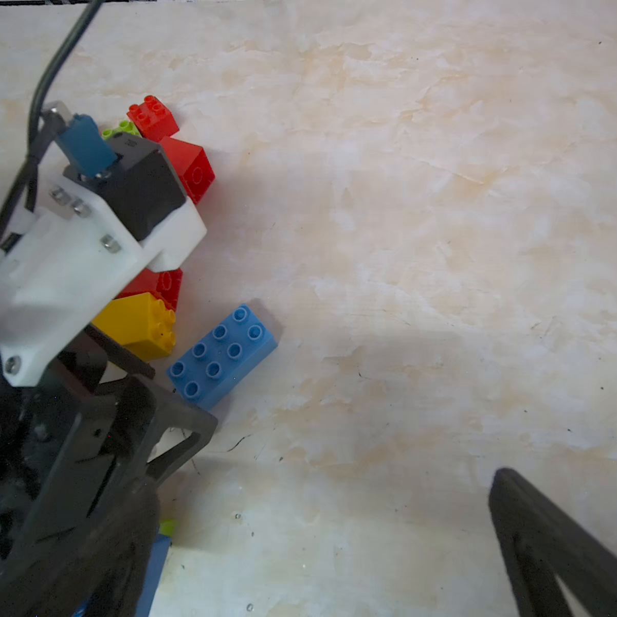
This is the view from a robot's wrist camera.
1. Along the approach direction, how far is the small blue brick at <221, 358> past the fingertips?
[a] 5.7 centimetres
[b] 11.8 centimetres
b
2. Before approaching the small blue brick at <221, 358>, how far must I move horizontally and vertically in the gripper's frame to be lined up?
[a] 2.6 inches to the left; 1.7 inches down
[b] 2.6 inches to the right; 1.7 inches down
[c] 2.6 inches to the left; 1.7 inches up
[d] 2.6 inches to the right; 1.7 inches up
a
